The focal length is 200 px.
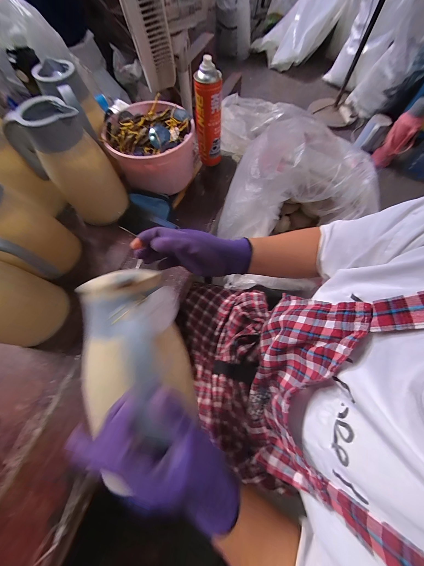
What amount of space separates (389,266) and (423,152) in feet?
6.31

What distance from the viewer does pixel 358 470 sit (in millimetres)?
165

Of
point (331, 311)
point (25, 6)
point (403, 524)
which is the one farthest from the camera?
point (25, 6)

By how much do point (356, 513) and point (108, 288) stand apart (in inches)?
11.54

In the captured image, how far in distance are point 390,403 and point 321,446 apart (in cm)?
7.8

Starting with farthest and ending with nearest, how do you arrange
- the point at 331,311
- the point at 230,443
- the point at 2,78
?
the point at 2,78 → the point at 230,443 → the point at 331,311

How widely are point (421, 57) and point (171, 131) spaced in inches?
74.16

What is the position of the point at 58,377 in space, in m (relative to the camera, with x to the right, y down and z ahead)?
(-0.308, 0.189, 0.404)

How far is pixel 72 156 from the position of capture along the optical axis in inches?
16.45

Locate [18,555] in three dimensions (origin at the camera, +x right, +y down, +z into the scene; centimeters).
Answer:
(-29.6, 41.7, 30.8)

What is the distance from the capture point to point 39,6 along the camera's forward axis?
5.054ft

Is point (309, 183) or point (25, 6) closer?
point (309, 183)

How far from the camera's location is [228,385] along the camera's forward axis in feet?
1.51

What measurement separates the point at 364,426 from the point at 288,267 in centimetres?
23.6

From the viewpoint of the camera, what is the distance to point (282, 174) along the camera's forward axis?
1.632 feet

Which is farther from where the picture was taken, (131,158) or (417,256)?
(131,158)

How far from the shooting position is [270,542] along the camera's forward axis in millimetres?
226

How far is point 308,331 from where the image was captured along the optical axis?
24.2 cm

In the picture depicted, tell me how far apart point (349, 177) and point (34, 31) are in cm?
130.5

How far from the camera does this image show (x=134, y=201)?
0.56 meters

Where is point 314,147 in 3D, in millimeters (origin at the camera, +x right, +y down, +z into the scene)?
(292, -387, 576)

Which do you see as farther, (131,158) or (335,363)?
(131,158)

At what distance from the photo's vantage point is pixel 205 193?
2.100 feet
